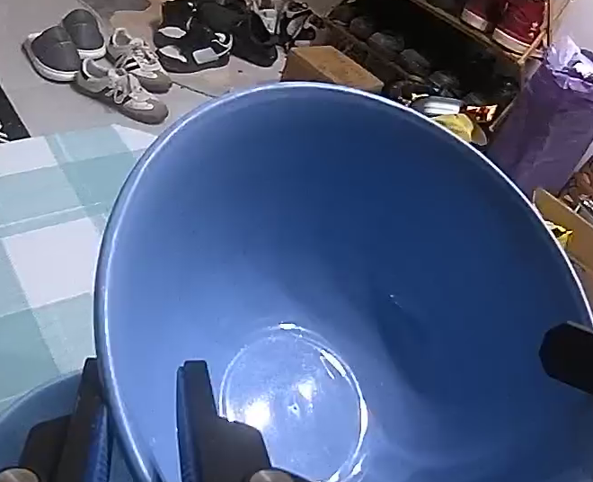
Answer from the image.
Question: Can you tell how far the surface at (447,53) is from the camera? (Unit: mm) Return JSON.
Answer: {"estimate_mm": 1886}

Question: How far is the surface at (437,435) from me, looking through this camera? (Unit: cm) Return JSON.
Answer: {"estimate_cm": 20.5}

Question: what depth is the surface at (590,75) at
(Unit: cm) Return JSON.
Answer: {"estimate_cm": 138.0}

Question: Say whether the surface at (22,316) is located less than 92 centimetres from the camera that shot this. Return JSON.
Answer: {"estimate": true}

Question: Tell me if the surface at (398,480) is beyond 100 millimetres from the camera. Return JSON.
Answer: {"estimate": true}

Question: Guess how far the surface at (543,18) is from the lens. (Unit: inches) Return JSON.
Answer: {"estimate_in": 60.4}

